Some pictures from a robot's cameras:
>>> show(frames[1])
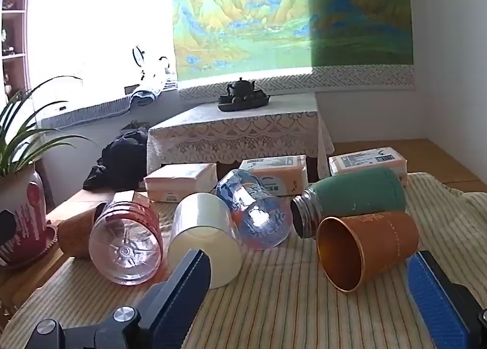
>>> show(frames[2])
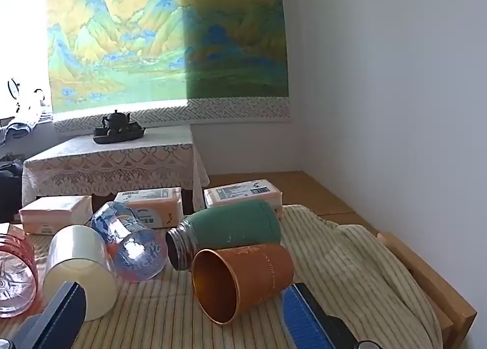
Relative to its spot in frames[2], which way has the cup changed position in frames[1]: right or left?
right
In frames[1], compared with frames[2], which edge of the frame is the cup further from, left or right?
left
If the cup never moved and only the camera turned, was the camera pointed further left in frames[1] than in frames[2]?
yes
